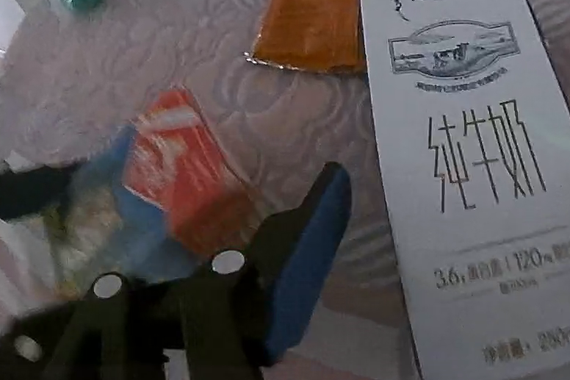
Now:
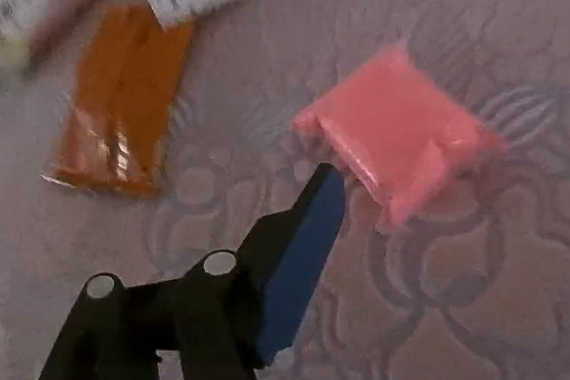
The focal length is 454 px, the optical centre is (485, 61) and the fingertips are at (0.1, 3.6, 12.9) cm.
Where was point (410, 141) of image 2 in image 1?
out of view
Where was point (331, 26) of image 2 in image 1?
out of view
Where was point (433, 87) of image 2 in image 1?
out of view
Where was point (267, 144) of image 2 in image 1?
[564, 35]
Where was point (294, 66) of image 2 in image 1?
out of view
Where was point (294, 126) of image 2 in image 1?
out of view
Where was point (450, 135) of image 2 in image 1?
out of view
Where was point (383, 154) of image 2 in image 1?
out of view
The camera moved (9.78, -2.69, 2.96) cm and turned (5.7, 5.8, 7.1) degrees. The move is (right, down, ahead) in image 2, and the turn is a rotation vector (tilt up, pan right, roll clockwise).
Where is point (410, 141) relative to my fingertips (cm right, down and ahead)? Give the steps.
In image 1: out of view, so can't triangulate
Estimated depth ≈ 13.7 cm
Right of the camera = (x - centre x) * depth / focal length = (410 - 485) * 13.7 / 454 = -2.3 cm
Down from the camera = (y - centre y) * depth / focal length = (141 - 61) * 13.7 / 454 = 2.4 cm
Offset = (right, down, depth) - fingertips = (-2.3, 2.4, 13.7) - (0.1, 3.6, 12.9) = (-2.4, -1.2, 0.8) cm
Would closing now pinch that exact spot? maybe
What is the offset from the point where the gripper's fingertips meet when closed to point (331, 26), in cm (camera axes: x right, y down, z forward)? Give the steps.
In image 1: out of view, so can't triangulate
Estimated depth ≈ 20.3 cm
Right of the camera ≈ -7.2 cm
Down from the camera ≈ -1.7 cm
Offset = (right, down, depth) - fingertips = (-7.2, -1.7, 20.3) - (0.1, 3.6, 12.9) = (-7.3, -5.3, 7.4) cm
Would closing now pinch that exact spot? no
